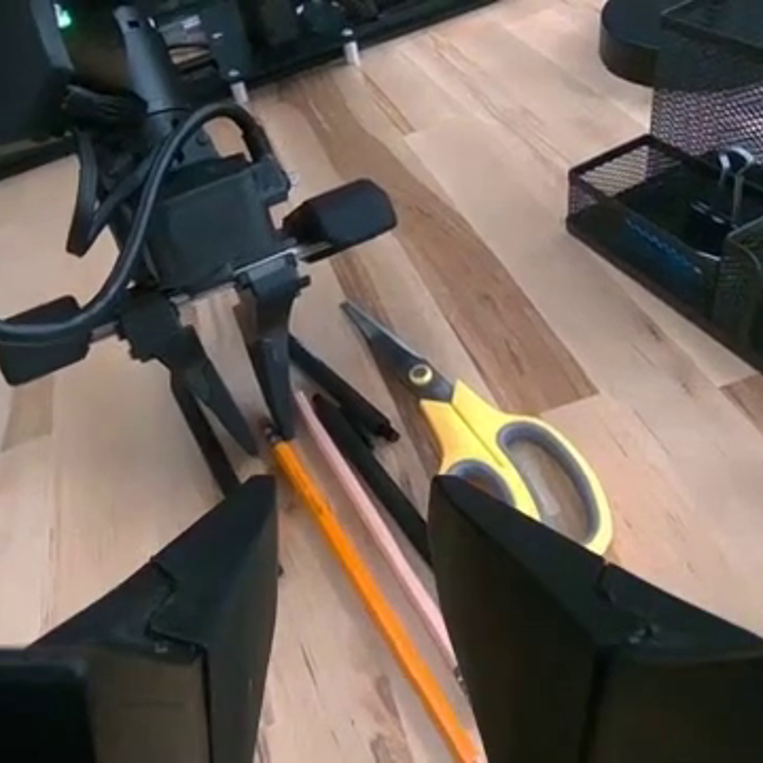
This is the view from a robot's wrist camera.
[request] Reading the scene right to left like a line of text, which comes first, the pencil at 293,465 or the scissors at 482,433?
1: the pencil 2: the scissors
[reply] 2
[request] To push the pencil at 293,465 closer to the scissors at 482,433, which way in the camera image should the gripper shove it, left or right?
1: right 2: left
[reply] 1
